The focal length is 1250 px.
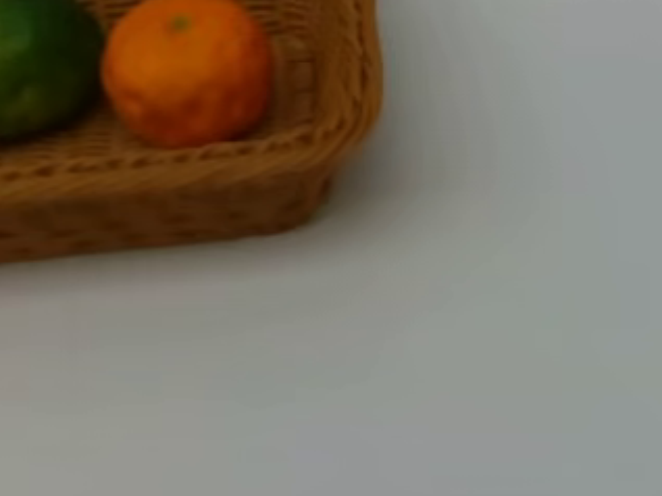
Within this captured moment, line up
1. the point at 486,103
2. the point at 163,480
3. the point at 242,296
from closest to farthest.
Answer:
the point at 163,480
the point at 242,296
the point at 486,103

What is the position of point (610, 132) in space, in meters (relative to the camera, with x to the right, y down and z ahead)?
(0.131, -0.054, 0.582)

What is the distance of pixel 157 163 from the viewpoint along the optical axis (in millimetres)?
506

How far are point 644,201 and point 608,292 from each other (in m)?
0.06

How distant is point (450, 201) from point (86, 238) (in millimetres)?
160

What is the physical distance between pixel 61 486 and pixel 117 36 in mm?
212

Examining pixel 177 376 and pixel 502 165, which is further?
pixel 502 165

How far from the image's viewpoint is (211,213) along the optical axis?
0.54m

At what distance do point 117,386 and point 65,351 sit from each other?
33 millimetres

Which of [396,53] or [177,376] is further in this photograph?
[396,53]

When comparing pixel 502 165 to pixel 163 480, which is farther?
pixel 502 165

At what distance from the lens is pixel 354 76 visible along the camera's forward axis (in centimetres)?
53.3

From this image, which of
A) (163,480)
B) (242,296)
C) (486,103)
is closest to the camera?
(163,480)

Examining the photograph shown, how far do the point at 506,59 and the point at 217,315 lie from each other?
0.700ft

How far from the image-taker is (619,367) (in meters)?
0.48

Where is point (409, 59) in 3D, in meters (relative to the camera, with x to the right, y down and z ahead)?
(0.040, -0.097, 0.648)

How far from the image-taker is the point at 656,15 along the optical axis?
64.6 centimetres

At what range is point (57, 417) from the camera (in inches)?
19.75

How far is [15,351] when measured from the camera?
532 millimetres

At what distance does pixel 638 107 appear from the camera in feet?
1.94

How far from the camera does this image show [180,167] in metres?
0.50

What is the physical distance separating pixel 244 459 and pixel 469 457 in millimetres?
85

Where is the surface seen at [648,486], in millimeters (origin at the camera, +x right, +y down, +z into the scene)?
(112, 84, 435)
